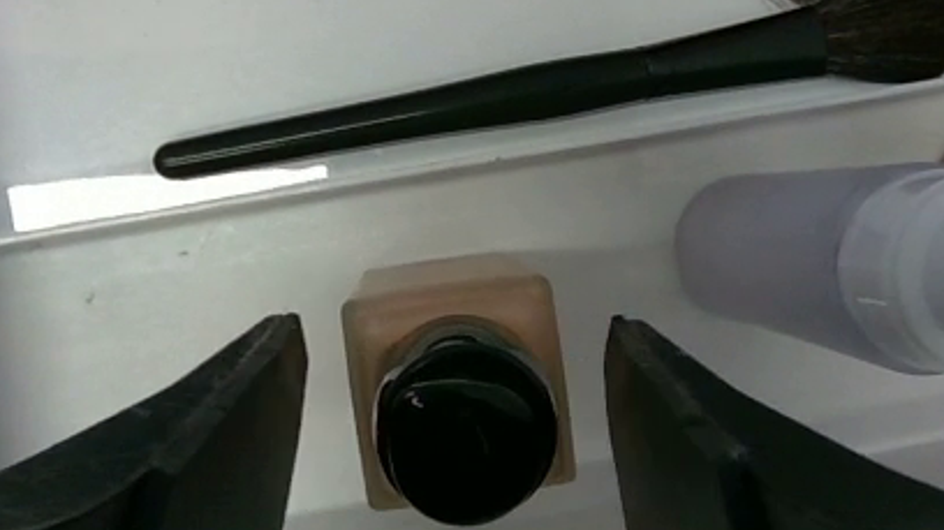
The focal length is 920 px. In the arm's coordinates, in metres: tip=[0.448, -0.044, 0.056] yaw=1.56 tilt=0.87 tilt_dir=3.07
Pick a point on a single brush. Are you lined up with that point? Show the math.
Single brush: pixel (598, 86)
Going straight down, the gripper lands at: (450, 336)
Gap right in the image ~ 0.034 m
Gap up in the image ~ 0.046 m
Image right, in the arm's axes = (cos(yaw), sin(yaw)) = (cos(1.56), sin(1.56)) = (0.011, 1.000)
Image up, in the arm's axes = (-sin(yaw), cos(yaw)) = (-1.000, 0.011)
Move = gap right * image right + gap up * image up = 0.034 * (0.011, 1.000) + 0.046 * (-1.000, 0.011) = (-0.046, 0.035) m
Target = tip + move = (0.448, -0.044) + (-0.046, 0.035) = (0.402, -0.009) m
Length of the move = sqrt((-0.046)**2 + 0.035**2) = 0.058 m
Lined up (within 0.02 m)? 0.058 >= 0.02, so no
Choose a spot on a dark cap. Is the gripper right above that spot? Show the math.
Dark cap: pixel (463, 410)
Going straight down, the gripper lands at: (450, 336)
Gap right in the image ~ -0.001 m
Gap up in the image ~ -0.002 m
Image right, in the arm's axes = (cos(yaw), sin(yaw)) = (cos(1.56), sin(1.56)) = (0.011, 1.000)
Image up, in the arm's axes = (-sin(yaw), cos(yaw)) = (-1.000, 0.011)
Move = gap right * image right + gap up * image up = -0.001 * (0.011, 1.000) + (-0.002) * (-1.000, 0.011) = (0.002, -0.001) m
Target = tip + move = (0.448, -0.044) + (0.002, -0.001) = (0.450, -0.045) m
Length of the move = sqrt(0.002**2 + (-0.001)**2) = 0.002 m
Lined up (within 0.02 m)? 0.002 < 0.02, so yes
